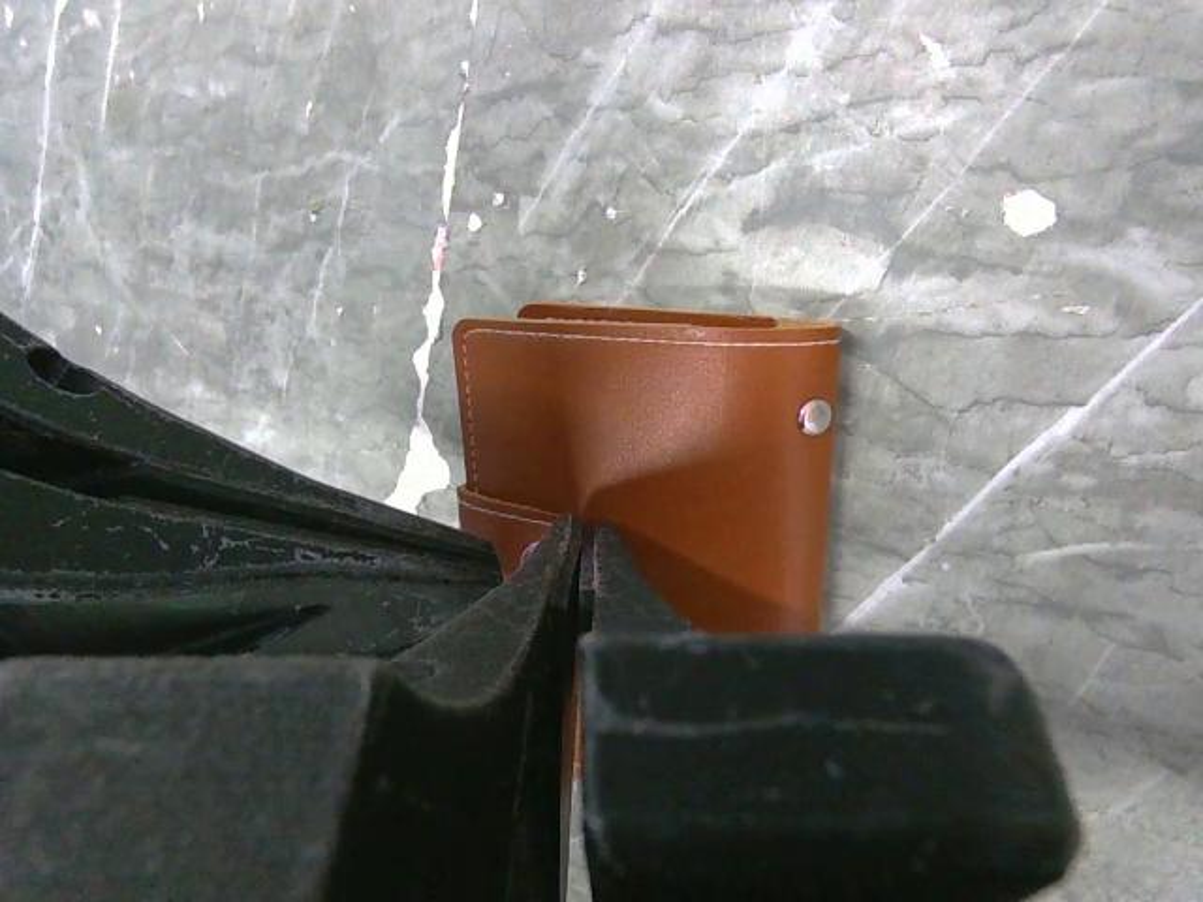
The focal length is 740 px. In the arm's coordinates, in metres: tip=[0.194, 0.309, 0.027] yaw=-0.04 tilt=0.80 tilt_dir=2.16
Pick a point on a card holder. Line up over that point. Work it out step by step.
Card holder: at (666, 423)
Spot straight below the gripper: (643, 503)
Error right in the picture ≈ 0.013 m
Error up in the picture ≈ 0.024 m
Picture right, in the arm's axes = (cos(yaw), sin(yaw)) = (cos(-0.04), sin(-0.04)) = (0.999, -0.040)
Picture up, in the arm's axes = (-sin(yaw), cos(yaw)) = (0.040, 0.999)
Move = error right × picture right + error up × picture up = 0.013 × (0.999, -0.040) + 0.024 × (0.040, 0.999) = (0.014, 0.023) m
Target = tip + move = (0.194, 0.309) + (0.014, 0.023) = (0.208, 0.332) m
Distance to move = √(0.014² + 0.023²) = 0.027 m
Lined up before the move (within 0.02 m)? 0.027 ≥ 0.02, so no
